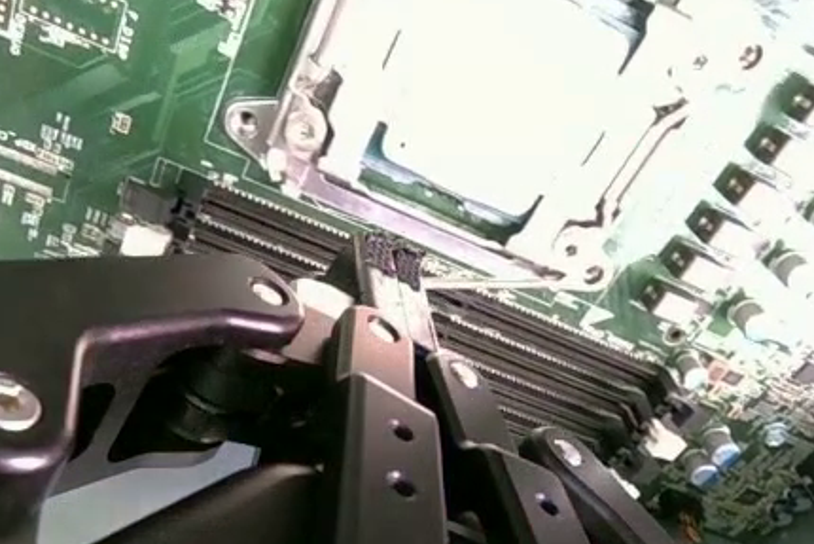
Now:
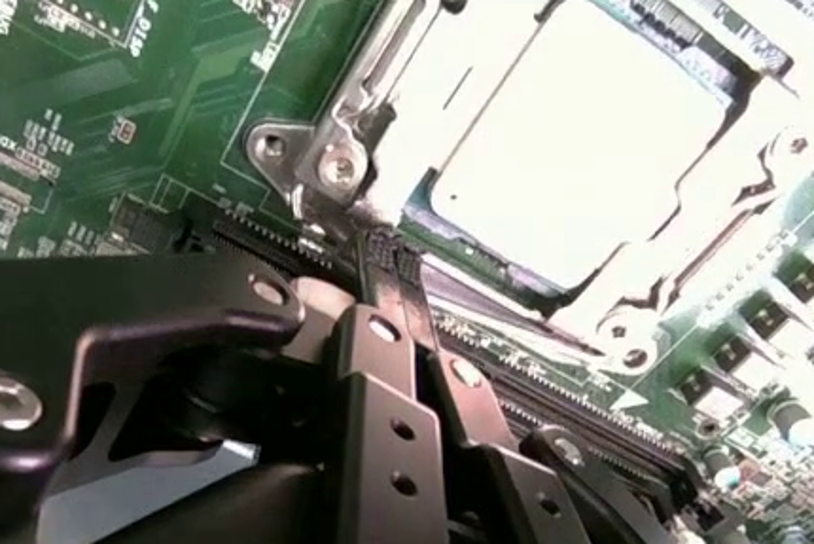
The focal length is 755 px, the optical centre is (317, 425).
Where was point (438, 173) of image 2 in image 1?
[387, 125]
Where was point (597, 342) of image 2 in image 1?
[555, 263]
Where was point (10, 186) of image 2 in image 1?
[34, 183]
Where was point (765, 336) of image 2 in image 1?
[707, 240]
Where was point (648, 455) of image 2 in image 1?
[621, 365]
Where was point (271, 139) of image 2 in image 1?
[244, 115]
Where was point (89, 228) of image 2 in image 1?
[103, 211]
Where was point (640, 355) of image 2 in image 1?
[598, 271]
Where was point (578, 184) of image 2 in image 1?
[509, 121]
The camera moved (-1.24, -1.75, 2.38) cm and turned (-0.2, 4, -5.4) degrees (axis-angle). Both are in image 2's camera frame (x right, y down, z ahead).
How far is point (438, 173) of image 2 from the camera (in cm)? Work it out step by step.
In image 1: (387, 125)
Lens distortion: small
Without the rotation = (387, 125) rotated by (0.2, -4, 5.4) degrees = (362, 129)
Disparity in x = 362 − 438 = -76 px
Pixels from centre = 362 − 317 = 45 px
Depth = (focal length × move right − pixels from centre × move ahead) / disparity = (755 × (-1.24) − 45 × 2.38) / (-76) = (-936.2 − 107.1) / (-76) = -1043.3 / (-76) = 13.7 cm
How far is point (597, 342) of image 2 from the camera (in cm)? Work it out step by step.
In image 1: (555, 263)
Lens distortion: small
Without the rotation = (555, 263) rotated by (0.2, -4, 5.4) degrees = (512, 284)
Disparity in x = 512 − 597 = -85 px
Pixels from centre = 512 − 317 = 195 px
Depth = (focal length × move right − pixels from centre × move ahead) / disparity = (755 × (-1.24) − 195 × 2.38) / (-85) = (-936.2 − 464.1) / (-85) = -1400.3 / (-85) = 16.5 cm
